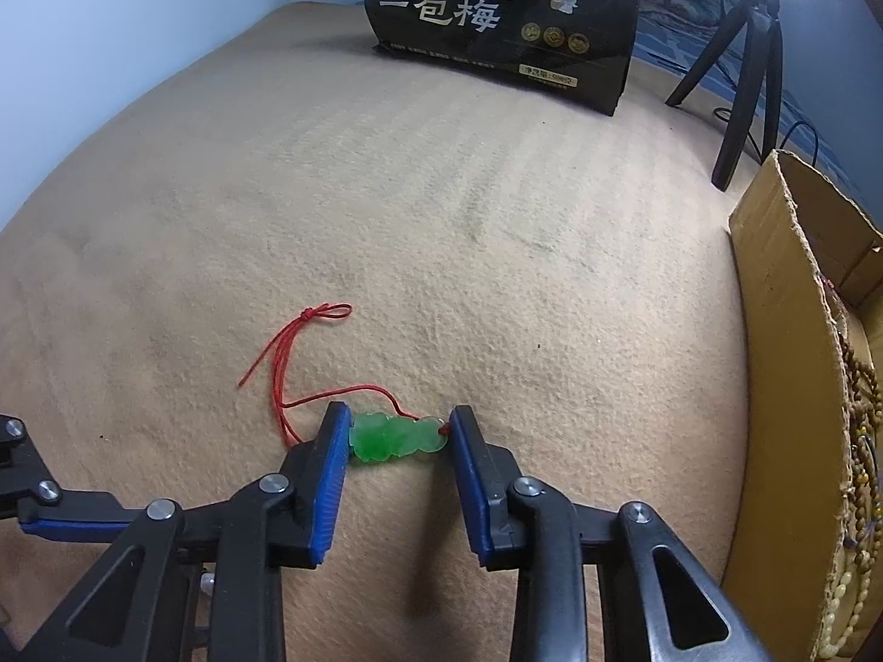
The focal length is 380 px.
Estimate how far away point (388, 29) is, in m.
0.280
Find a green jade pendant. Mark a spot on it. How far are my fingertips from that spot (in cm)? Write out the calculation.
Where the fingertips would meet: pixel (398, 418), depth ≈ 12.9 cm
Green jade pendant: pixel (379, 435), depth ≈ 11.9 cm
Ahead = object depth - fingertip depth = 11.9 - 12.9 = -1.0 cm
Right of the fingertips ≈ -0.6 cm
Down from the fingertips ≈ 0.3 cm
Distance = sqrt(ahead^2 + right^2 + down^2) = sqrt((-1.0)^2 + (-0.6)^2 + 0.3^2) = 1.2 cm
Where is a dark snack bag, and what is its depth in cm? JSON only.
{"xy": [550, 30], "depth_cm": 20.8}
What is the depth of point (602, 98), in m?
0.223
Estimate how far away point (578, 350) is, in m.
0.131
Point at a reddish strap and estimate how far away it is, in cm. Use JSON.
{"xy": [284, 341], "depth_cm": 14.5}
